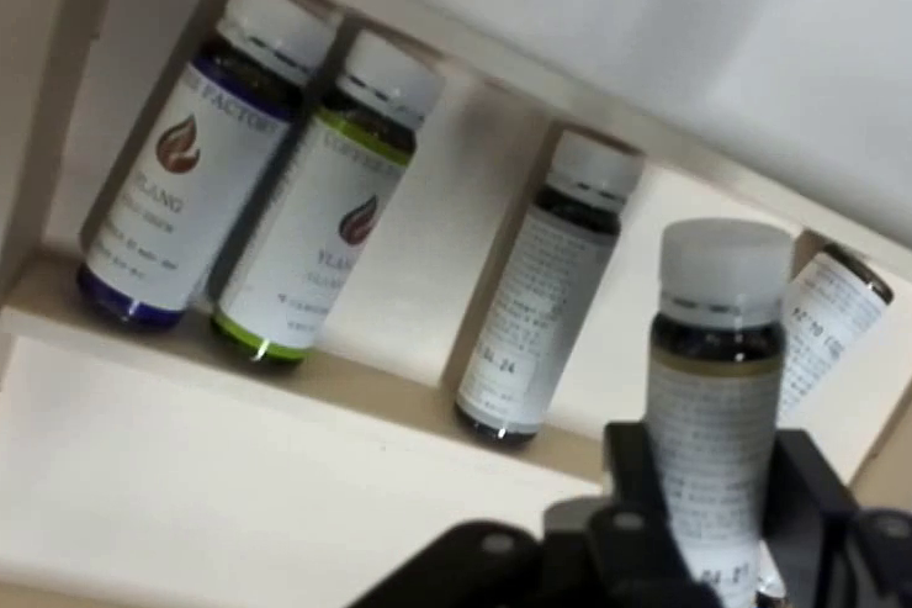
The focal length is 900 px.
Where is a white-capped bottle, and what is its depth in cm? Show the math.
Position in the image: (568, 232)
Opposite edges: (489, 440), (602, 144)
Apparent size = √((602 - 489)² + (440 - 144)²) = 317 px
Physical size ≈ 7.8 cm
Depth = focal length · physical size / apparent size = 900 · 7.8 / 317 = 22.1 cm
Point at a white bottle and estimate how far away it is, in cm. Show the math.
Position in the image: (360, 139)
Opposite edges: (249, 357), (406, 52)
Apparent size = √((406 - 249)² + (357 - 52)²) = 343 px
Physical size ≈ 7.6 cm
Depth = focal length · physical size / apparent size = 900 · 7.6 / 343 = 19.9 cm
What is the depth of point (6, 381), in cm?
21.9
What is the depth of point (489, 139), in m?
0.22
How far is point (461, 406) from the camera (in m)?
0.23
